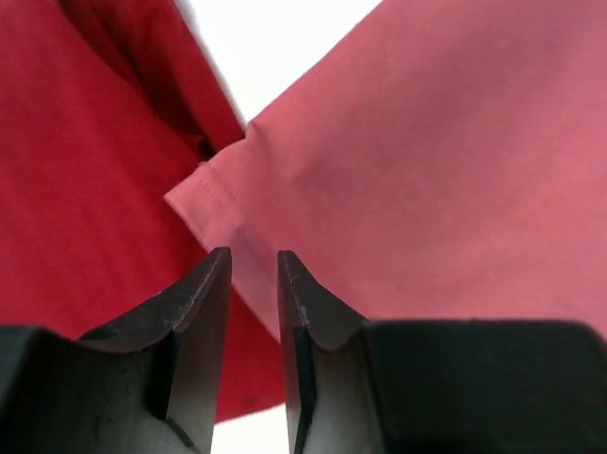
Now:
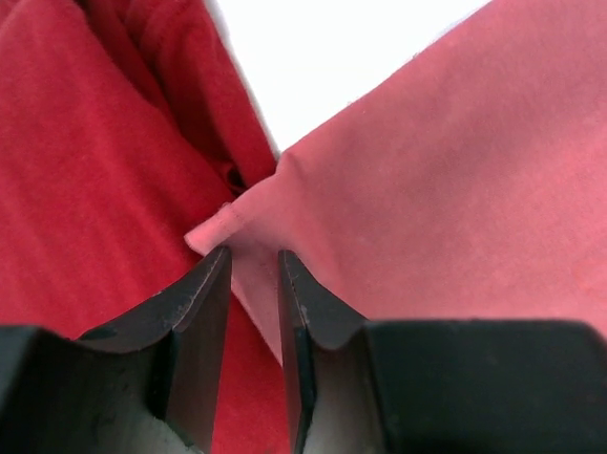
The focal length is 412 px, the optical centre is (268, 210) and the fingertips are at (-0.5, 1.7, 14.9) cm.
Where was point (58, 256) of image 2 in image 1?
[50, 231]
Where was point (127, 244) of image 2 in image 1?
[112, 213]
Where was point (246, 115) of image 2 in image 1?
[212, 90]
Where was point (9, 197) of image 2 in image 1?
[3, 179]
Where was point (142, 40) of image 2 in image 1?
[113, 26]
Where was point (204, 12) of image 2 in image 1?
out of view
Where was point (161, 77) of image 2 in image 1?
[132, 57]
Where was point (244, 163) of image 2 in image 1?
[212, 132]
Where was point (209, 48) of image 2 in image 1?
[175, 30]
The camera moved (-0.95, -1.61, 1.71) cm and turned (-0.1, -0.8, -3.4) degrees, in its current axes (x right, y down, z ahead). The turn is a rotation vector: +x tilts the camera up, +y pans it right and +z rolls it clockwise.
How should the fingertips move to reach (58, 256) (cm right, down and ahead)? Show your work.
Match in image 1: (50, 231)
Lens distortion: small
Without the rotation = (50, 231) rotated by (0.1, 0.8, 3.4) degrees = (56, 217)
Parallax in y = 217 - 256 = -39 px
Pixels from centre = 217 - 210 = 7 px
Depth = (focal length · move down - pixels from centre · move ahead) / parallax = (412 · (-1.61) - 7 · 1.71) / (-39) = (-663.32 - 11.97) / (-39) = -675.29 / (-39) = 17.3 cm
Right of the camera = (x - centre x) · depth / focal length = (58 - 268) · 17.3 / 412 = -8.8 cm
Down from the camera = (y - centre y) · depth / focal length = (256 - 210) · 17.3 / 412 = 1.9 cm
From the fingertips = (right, down, depth) - fingertips = (-8.8, 1.9, 17.3) - (-0.5, 1.7, 14.9) = (-8.3, 0.2, 2.4) cm
If I closed now, would that point be between the fingertips? no
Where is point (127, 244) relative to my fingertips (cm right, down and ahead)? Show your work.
Match in image 1: (112, 213)
Lens distortion: small
Without the rotation = (112, 213) rotated by (0.1, 0.8, 3.4) degrees = (119, 203)
Parallax in y = 203 - 244 = -41 px
Pixels from centre = 203 - 210 = -7 px
Depth = (focal length · move down - pixels from centre · move ahead) / parallax = (412 · (-1.61) - (-7) · 1.71) / (-41) = (-663.32 - (-11.97)) / (-41) = -651.35 / (-41) = 15.9 cm
Right of the camera = (x - centre x) · depth / focal length = (127 - 268) · 15.9 / 412 = -5.4 cm
Down from the camera = (y - centre y) · depth / focal length = (244 - 210) · 15.9 / 412 = 1.3 cm
From the fingertips = (right, down, depth) - fingertips = (-5.4, 1.3, 15.9) - (-0.5, 1.7, 14.9) = (-4.9, -0.4, 1.0) cm
If I closed now, would that point be between the fingertips? maybe
